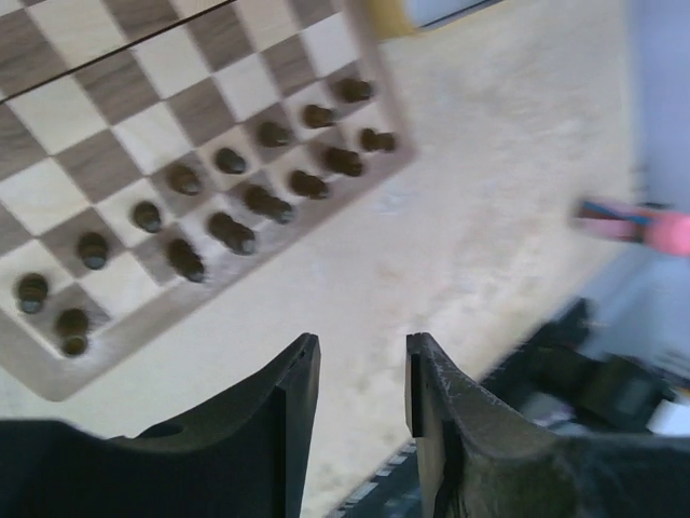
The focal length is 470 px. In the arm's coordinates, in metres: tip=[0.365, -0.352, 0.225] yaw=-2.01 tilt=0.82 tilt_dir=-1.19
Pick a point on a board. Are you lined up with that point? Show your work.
Board: at (60, 150)
Where the gripper would land if lowered straight down: (224, 252)
Error right in the picture ≈ -0.067 m
Error up in the picture ≈ 0.056 m
Picture right, in the arm's axes = (cos(yaw), sin(yaw)) = (cos(-2.01), sin(-2.01)) = (-0.425, -0.905)
Picture up, in the arm's axes = (-sin(yaw), cos(yaw)) = (0.905, -0.425)
Move = error right × picture right + error up × picture up = -0.067 × (-0.425, -0.905) + 0.056 × (0.905, -0.425) = (0.079, 0.037) m
New position = tip + move = (0.365, -0.352) + (0.079, 0.037) = (0.444, -0.315) m
Length of the move = √(0.079² + 0.037²) = 0.087 m
Lined up (within 0.02 m)? 0.087 ≥ 0.02, so no
